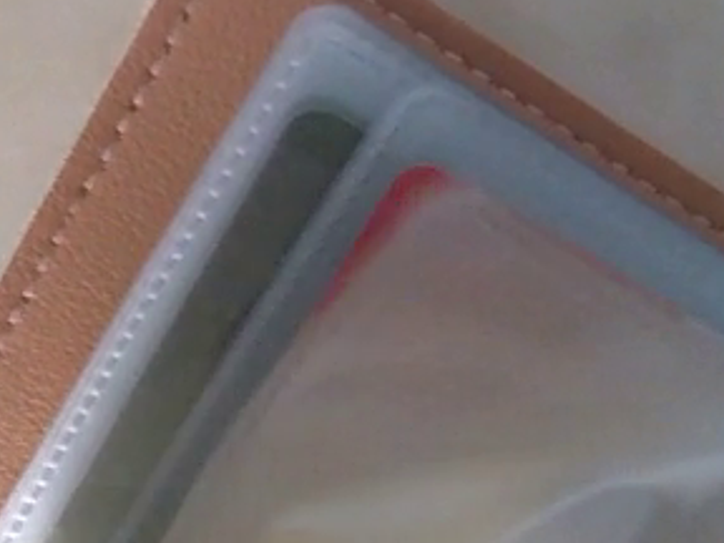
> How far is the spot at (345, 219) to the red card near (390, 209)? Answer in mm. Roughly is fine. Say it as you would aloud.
four millimetres
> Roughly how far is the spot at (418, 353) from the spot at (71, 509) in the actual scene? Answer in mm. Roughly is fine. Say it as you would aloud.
thirty-six millimetres
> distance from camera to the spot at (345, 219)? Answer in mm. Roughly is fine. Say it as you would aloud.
eighty-four millimetres
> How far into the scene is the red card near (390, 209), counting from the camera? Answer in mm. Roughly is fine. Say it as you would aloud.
eighty-three millimetres
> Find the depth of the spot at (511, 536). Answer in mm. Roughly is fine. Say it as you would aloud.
eighty-eight millimetres
